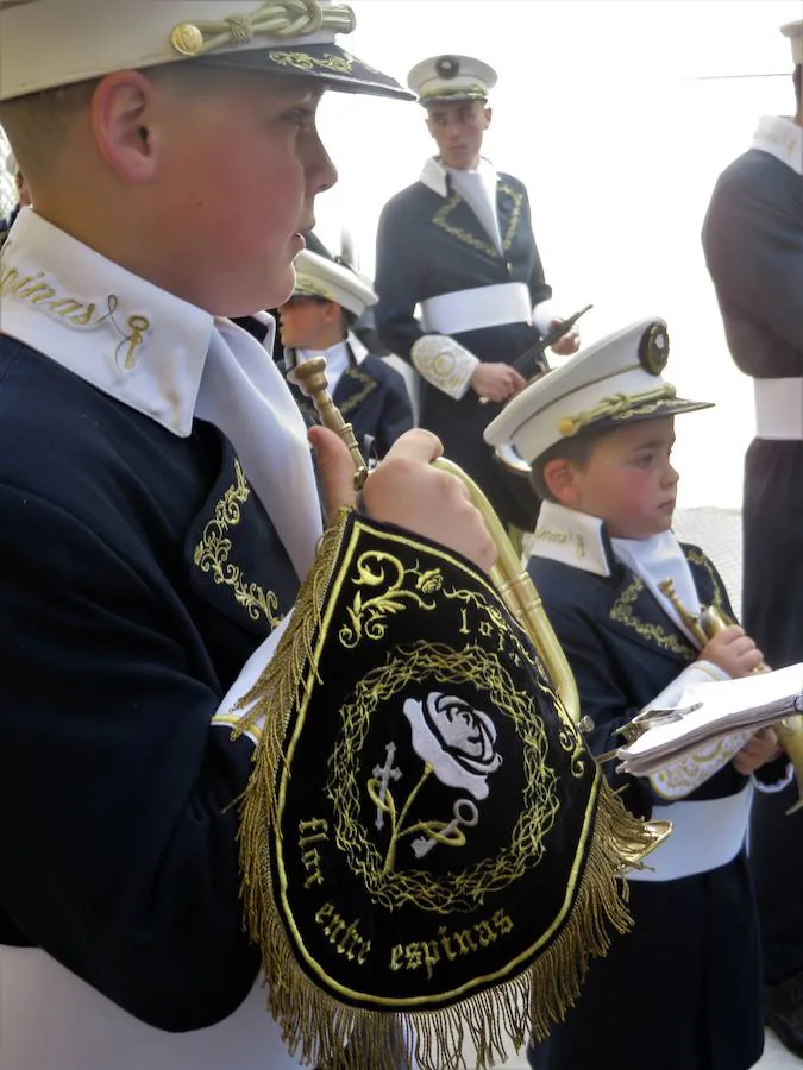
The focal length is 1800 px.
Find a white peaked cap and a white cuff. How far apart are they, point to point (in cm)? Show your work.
White peaked cap: pixel (591, 394), depth ≈ 199.0 cm
White cuff: pixel (704, 754), depth ≈ 187.5 cm
Difference across the image ≈ 39.9 cm
Depth difference = 199.0 - 187.5 = 11.5 cm
Straight-line distance = sqrt(difference across the image^2 + depth difference^2) = sqrt(39.9^2 + 11.5^2) = 41.5 cm
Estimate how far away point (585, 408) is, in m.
1.992
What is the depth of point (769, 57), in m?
1.630
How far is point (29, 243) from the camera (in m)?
1.311
